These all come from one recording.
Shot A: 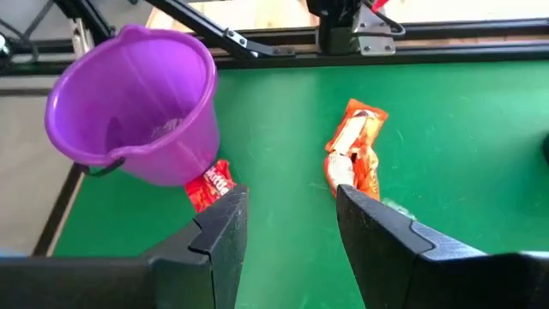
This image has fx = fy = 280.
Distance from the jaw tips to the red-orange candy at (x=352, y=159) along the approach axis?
9 in

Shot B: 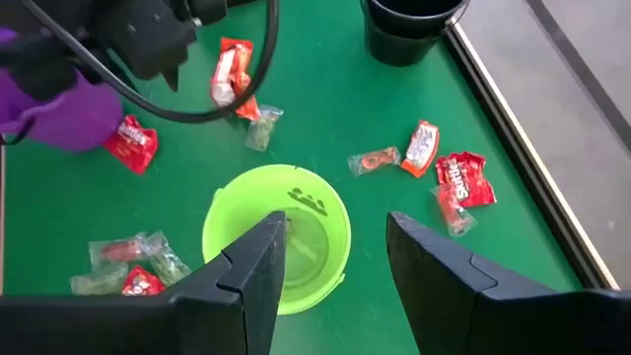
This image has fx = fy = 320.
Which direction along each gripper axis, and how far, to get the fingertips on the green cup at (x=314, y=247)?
left 0 in, then down 7 in, then forward 10 in

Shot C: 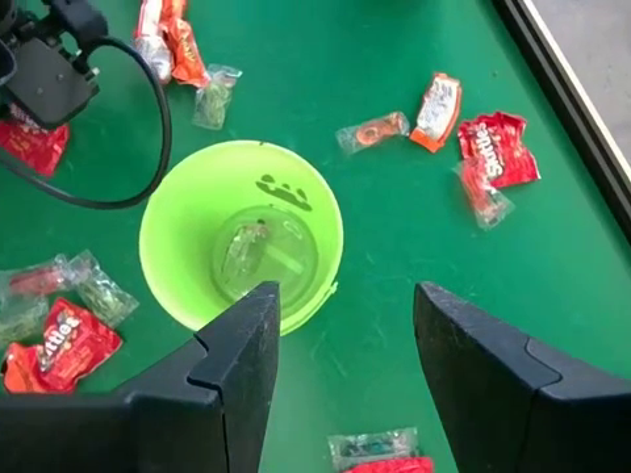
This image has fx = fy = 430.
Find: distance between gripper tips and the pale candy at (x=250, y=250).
12 in

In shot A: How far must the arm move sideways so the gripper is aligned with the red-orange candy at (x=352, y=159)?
right 3 in

